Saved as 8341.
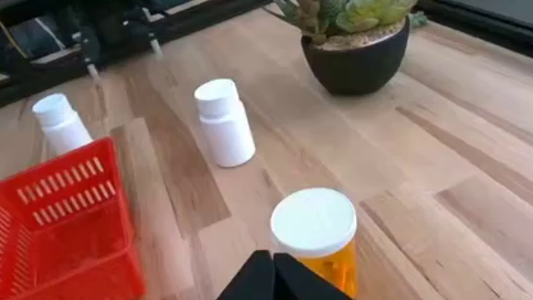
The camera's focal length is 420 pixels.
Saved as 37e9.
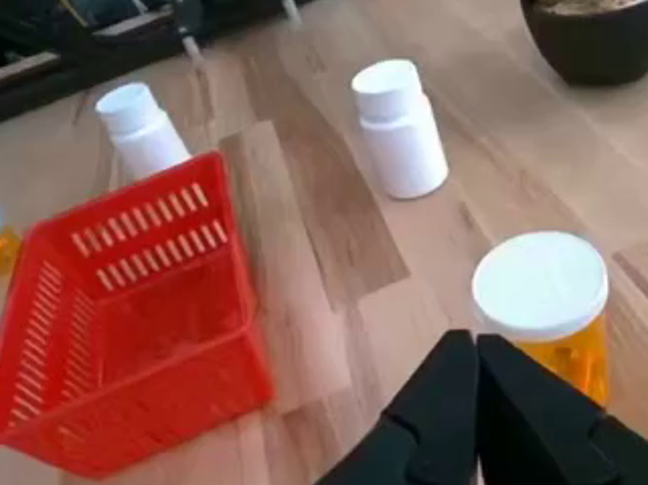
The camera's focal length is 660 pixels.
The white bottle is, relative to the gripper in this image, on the left.
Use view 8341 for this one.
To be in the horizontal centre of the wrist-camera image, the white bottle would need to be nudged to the right.
